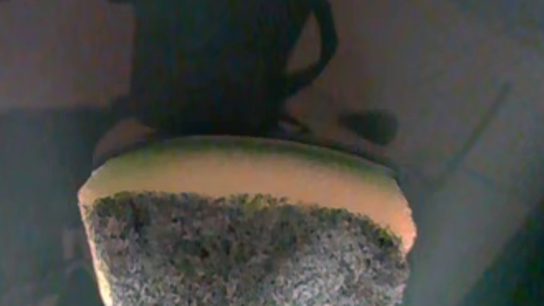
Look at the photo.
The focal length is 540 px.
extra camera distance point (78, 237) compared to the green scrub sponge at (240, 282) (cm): 2.2
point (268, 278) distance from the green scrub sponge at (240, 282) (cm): 0.4
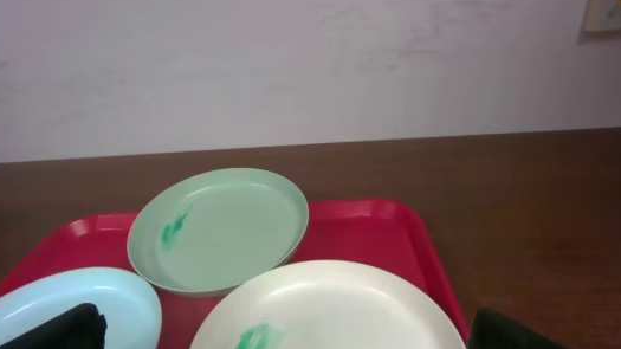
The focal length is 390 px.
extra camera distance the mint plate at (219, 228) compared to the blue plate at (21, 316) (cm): 10.7
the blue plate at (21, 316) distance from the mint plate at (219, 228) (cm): 19.5
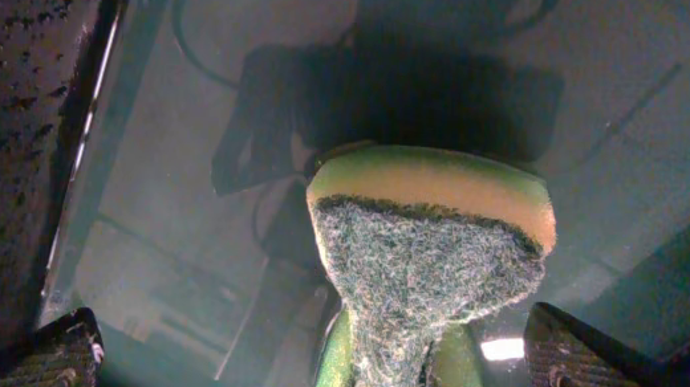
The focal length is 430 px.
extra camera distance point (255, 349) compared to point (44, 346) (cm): 7.9
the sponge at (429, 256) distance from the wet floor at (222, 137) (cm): 6.2
